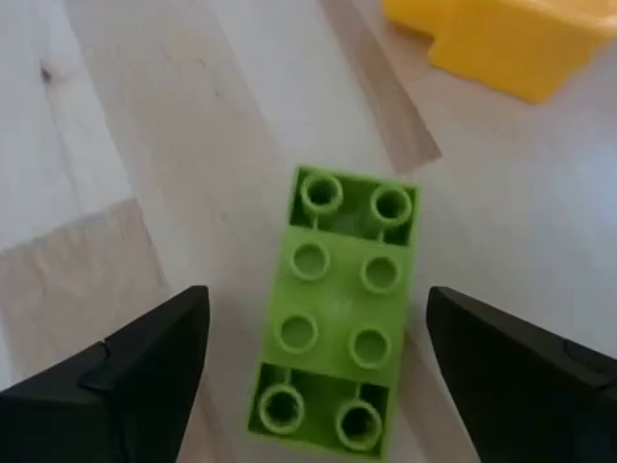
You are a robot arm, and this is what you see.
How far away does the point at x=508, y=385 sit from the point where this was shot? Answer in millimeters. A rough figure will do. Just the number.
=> 76
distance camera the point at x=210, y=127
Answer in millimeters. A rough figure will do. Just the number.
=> 128
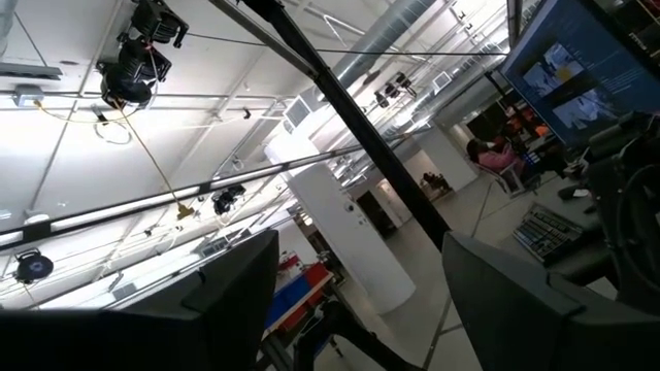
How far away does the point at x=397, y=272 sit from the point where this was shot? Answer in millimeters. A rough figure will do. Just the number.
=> 4578
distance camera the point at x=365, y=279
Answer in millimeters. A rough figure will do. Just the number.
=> 4539
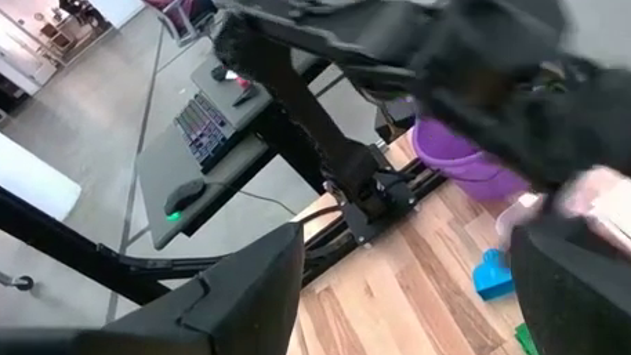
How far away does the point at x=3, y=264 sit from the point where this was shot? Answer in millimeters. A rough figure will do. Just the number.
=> 4478
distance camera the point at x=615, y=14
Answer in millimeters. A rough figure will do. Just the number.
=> 1991
